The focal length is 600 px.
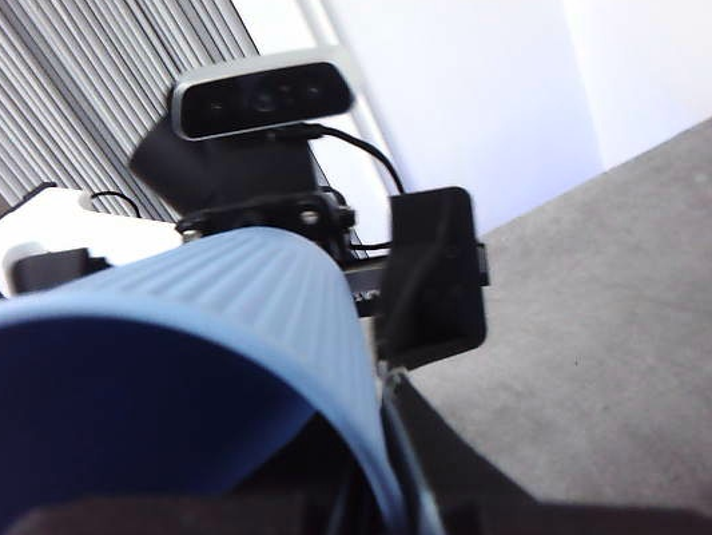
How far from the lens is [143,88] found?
1557 mm

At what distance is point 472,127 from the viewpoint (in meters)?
1.509

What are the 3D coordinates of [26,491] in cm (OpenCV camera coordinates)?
(-6.9, 4.7, 12.9)

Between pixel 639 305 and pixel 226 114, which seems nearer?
pixel 226 114

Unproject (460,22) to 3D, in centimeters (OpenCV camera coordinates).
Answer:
(24.1, -56.8, 139.1)

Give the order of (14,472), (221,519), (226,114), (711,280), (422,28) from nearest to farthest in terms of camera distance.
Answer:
(221,519), (14,472), (226,114), (711,280), (422,28)

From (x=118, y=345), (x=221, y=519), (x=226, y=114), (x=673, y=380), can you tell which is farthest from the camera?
(x=673, y=380)

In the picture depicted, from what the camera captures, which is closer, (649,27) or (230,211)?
(230,211)

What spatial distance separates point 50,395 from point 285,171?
167 millimetres

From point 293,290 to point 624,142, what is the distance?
4.729 ft

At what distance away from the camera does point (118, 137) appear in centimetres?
159.8

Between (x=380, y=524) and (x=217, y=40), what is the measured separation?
159.1cm

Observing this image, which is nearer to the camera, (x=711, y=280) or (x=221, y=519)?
(x=221, y=519)

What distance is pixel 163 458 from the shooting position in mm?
162

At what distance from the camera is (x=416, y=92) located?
147.5cm

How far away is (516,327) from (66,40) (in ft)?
4.283

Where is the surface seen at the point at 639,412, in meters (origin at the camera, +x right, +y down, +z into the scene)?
(0.281, 0.144, 0.589)

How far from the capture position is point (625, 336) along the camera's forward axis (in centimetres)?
67.0

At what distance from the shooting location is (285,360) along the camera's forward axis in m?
0.085

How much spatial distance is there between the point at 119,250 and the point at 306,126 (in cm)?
19.0

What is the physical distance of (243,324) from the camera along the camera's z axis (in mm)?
86

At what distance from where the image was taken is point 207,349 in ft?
0.590

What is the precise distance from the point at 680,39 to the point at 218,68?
1.099m
